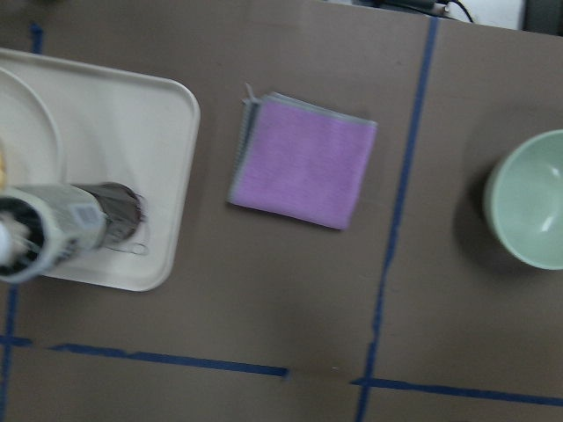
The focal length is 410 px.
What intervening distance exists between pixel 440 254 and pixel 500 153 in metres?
0.126

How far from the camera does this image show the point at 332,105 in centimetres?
42.5

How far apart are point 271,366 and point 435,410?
0.191m

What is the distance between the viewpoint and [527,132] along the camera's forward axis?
43.4 cm

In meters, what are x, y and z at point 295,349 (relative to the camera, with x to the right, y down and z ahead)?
(0.014, 0.153, 0.446)

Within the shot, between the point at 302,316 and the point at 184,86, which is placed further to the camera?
the point at 302,316

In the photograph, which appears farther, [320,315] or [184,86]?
[320,315]

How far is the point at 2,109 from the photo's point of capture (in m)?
0.409

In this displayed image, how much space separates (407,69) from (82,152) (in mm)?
349

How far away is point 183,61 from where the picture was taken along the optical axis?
418 mm

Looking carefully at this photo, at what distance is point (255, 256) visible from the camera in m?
0.437

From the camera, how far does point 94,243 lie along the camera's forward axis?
13.03 inches

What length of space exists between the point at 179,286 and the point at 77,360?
139 mm

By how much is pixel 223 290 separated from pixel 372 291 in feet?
0.533

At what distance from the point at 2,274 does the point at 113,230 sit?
0.113 meters

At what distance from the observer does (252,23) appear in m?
0.417

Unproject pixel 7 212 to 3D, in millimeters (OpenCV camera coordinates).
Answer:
(-175, 2, 257)

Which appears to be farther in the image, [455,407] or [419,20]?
[455,407]

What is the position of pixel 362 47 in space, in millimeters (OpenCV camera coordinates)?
(83, -168, 422)

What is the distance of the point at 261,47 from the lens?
16.51 inches

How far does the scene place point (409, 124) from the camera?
429 mm
